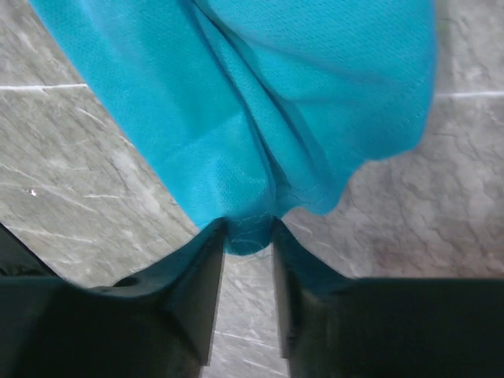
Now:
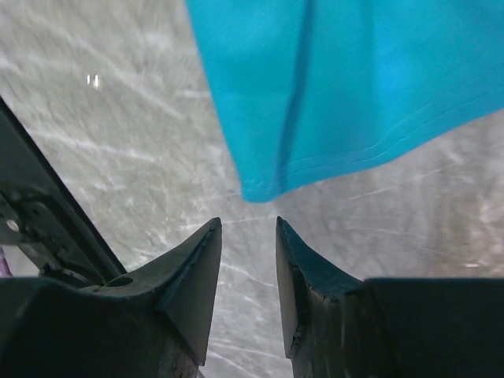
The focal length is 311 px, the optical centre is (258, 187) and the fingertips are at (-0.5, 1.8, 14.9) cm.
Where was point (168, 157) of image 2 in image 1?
[100, 239]
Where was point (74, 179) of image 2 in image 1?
[47, 257]
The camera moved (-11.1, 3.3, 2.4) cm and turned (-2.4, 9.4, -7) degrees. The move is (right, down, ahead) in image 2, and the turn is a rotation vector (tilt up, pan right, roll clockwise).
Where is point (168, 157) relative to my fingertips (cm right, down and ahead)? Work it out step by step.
Same point in image 1: (100, 239)
Lens distortion: small
Without the rotation = (100, 239) rotated by (2.4, -9.4, 7) degrees = (25, 206)
Parallax in x = 25 - 168 = -143 px
Pixels from centre = 25 - 258 = -233 px
Depth = (focal length * move right - pixels from centre * move ahead) / parallax = (311 * (-11.1) - (-233) * 2.4) / (-143) = (-3452.1 - (-559.2)) / (-143) = -2892.9 / (-143) = 20.2 cm
Right of the camera = (x - centre x) * depth / focal length = (168 - 258) * 20.2 / 311 = -5.8 cm
Down from the camera = (y - centre y) * depth / focal length = (157 - 187) * 20.2 / 311 = -1.9 cm
Offset = (right, down, depth) - fingertips = (-5.8, -1.9, 20.2) - (-0.5, 1.8, 14.9) = (-5.3, -3.7, 5.3) cm
Would closing now pinch that exact spot? no
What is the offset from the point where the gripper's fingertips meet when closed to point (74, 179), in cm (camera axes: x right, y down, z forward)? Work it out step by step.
Same point in image 1: (47, 257)
Lens distortion: small
Without the rotation = (47, 257) rotated by (2.4, -9.4, 7) degrees = (-43, 219)
Parallax in x = -43 - 74 = -117 px
Pixels from centre = -43 - 258 = -301 px
Depth = (focal length * move right - pixels from centre * move ahead) / parallax = (311 * (-11.1) - (-301) * 2.4) / (-117) = (-3452.1 - (-722.4)) / (-117) = -2729.7 / (-117) = 23.3 cm
Right of the camera = (x - centre x) * depth / focal length = (74 - 258) * 23.3 / 311 = -13.8 cm
Down from the camera = (y - centre y) * depth / focal length = (179 - 187) * 23.3 / 311 = -0.6 cm
Offset = (right, down, depth) - fingertips = (-13.8, -0.6, 23.3) - (-0.5, 1.8, 14.9) = (-13.3, -2.4, 8.4) cm
Would closing now pinch that exact spot? no
